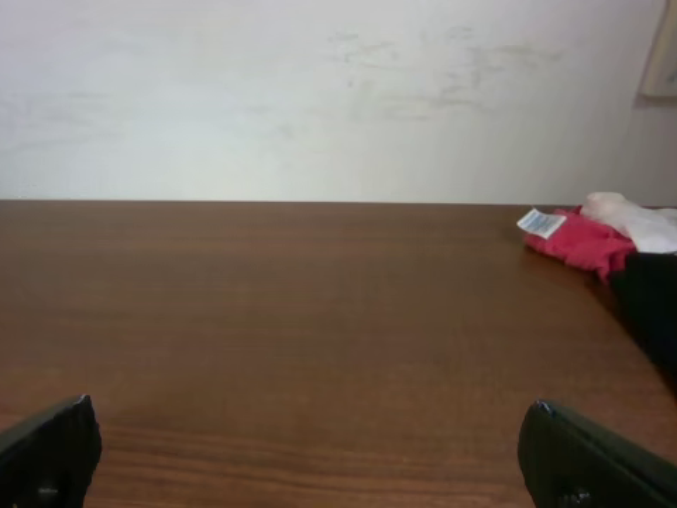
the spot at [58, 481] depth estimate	78 millimeters
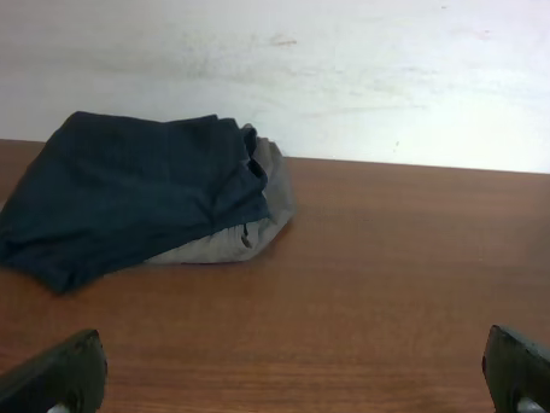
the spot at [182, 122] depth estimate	569 millimeters
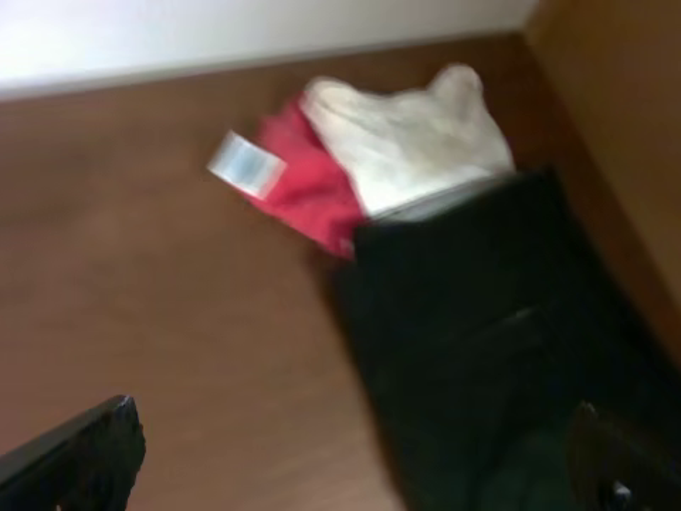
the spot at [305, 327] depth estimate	340 millimeters
